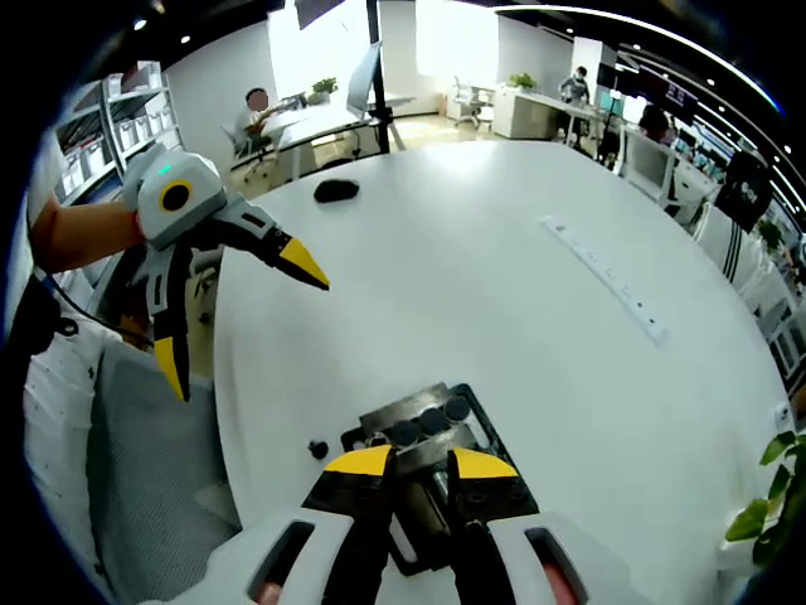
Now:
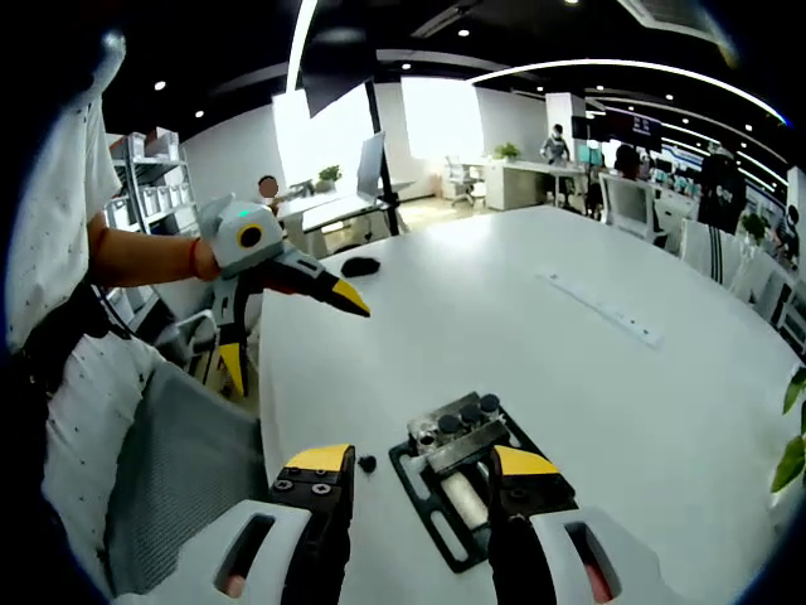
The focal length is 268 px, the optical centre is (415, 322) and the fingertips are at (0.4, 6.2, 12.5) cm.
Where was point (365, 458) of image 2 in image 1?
[316, 444]
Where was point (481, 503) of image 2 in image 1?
[437, 516]
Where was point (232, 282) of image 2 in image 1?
[167, 254]
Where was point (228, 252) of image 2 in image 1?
[153, 221]
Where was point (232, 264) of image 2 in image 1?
[160, 233]
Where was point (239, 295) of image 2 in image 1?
[176, 268]
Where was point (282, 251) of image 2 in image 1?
[225, 203]
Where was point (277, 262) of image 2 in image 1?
[217, 219]
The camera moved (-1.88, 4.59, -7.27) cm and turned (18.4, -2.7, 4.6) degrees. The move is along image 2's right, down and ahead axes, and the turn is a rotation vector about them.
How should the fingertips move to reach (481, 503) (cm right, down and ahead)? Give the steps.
Same point in image 1: (437, 516)
Lens distortion: too large to triangulate
Depth by eye ≈ 18.7 cm
Right of the camera ≈ 5.7 cm
Down from the camera ≈ 15.6 cm
From the fingertips = (right, down, depth) - fingertips = (5.7, 15.6, 18.7) - (0.4, 6.2, 12.5) = (5.3, 9.4, 6.2) cm
Would the fingertips close on that exact spot? no
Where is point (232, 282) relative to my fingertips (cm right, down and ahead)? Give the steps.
Same point in image 1: (167, 254)
Lens distortion: too large to triangulate
Depth by eye ≈ 23.0 cm
Right of the camera ≈ -19.1 cm
Down from the camera ≈ -4.1 cm
From the fingertips = (right, down, depth) - fingertips = (-19.1, -4.1, 23.0) - (0.4, 6.2, 12.5) = (-19.5, -10.3, 10.5) cm
Would the fingertips close on that exact spot? no
